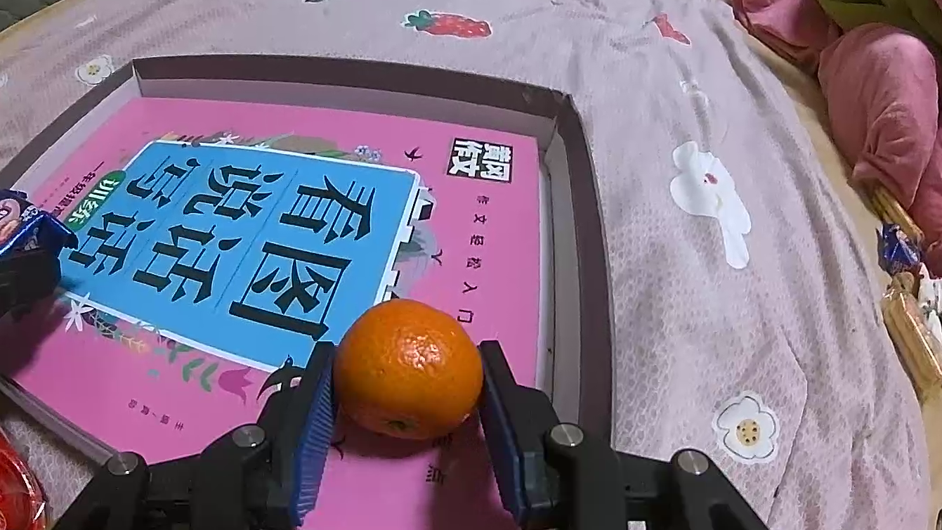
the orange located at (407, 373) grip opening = 1.4 inches
